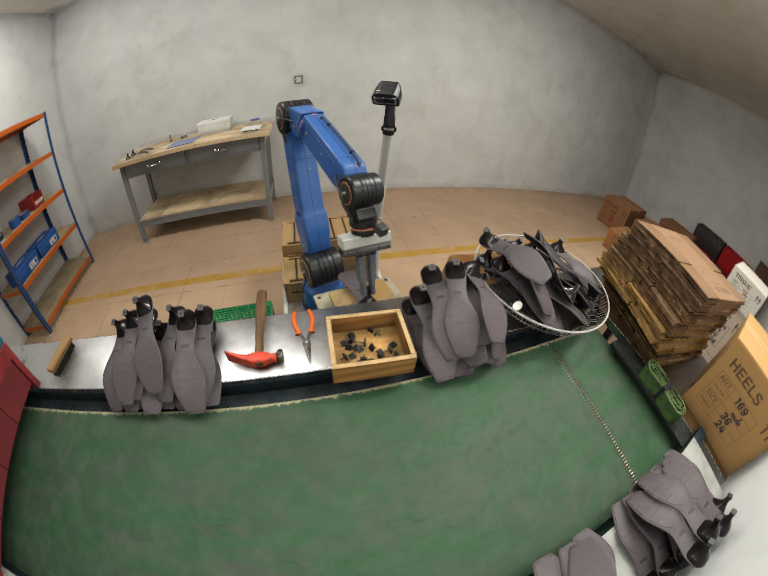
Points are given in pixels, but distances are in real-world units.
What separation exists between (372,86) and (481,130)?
1402 mm

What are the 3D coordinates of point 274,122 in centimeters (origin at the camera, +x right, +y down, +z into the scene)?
(-106.9, -161.6, 247.5)

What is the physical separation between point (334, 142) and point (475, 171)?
320.1cm

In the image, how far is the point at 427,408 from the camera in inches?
23.36

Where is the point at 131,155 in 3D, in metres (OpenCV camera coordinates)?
(-2.280, -1.197, 1.825)

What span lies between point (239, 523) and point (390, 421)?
1.198 feet

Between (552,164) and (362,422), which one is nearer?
(362,422)

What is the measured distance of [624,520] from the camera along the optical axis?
1.011 ft

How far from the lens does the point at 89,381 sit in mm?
477

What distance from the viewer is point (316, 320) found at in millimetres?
721

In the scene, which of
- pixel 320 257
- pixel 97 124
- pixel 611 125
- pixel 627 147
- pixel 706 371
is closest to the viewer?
pixel 706 371

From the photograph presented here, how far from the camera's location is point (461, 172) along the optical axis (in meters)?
3.40

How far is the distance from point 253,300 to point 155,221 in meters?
1.54

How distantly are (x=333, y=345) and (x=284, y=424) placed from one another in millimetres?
196

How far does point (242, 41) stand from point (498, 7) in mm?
2661

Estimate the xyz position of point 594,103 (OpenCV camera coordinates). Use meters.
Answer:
(3.099, -2.716, 3.030)

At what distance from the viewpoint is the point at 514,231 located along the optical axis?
2751 mm

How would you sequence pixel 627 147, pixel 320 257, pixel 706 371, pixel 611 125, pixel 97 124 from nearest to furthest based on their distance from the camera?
pixel 706 371 → pixel 320 257 → pixel 97 124 → pixel 611 125 → pixel 627 147

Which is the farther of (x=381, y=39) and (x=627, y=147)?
(x=627, y=147)

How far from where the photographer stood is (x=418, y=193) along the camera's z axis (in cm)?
324.3

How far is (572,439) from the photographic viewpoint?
0.52 meters

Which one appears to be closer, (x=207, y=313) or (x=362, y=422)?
(x=362, y=422)

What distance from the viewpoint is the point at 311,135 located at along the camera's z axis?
744 mm
